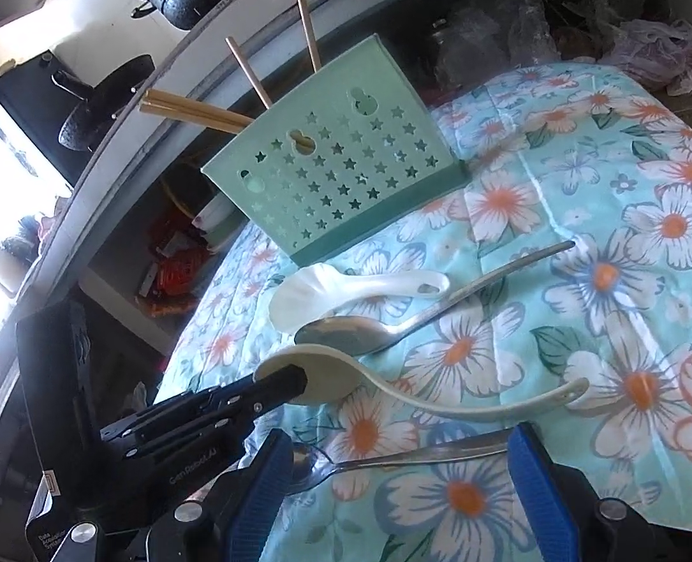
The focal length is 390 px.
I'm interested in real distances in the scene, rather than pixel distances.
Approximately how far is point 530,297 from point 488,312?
0.080 ft

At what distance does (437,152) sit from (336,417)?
21.1cm

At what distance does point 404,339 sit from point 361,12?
1.330 ft

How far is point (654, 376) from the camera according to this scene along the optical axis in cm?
12.2

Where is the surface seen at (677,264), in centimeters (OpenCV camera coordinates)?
(16.3, -1.5, 14.5)

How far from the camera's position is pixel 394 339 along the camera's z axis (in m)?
0.229

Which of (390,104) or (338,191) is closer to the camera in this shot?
(390,104)

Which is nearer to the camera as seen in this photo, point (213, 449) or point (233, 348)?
point (213, 449)

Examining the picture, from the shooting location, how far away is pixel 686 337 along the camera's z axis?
122mm

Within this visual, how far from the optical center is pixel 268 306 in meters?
0.334

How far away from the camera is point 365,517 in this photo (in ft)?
0.507

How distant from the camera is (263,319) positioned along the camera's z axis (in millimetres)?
358

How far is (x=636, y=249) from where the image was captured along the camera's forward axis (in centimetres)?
16.6

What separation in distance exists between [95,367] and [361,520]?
163.9cm

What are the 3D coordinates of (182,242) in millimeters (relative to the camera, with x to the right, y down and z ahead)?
(-494, -126, 1114)

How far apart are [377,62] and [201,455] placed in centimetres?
26.6

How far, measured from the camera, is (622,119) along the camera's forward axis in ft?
0.798

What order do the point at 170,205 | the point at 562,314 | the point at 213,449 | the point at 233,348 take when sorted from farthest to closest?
the point at 170,205 → the point at 233,348 → the point at 562,314 → the point at 213,449

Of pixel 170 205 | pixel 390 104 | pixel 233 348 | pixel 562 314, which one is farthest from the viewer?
pixel 170 205

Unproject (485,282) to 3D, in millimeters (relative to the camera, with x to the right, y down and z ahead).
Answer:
(75, 0, 205)

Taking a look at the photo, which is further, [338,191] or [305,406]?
[338,191]

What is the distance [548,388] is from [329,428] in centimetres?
12.3

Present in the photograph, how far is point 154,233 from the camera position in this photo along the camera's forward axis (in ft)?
3.456
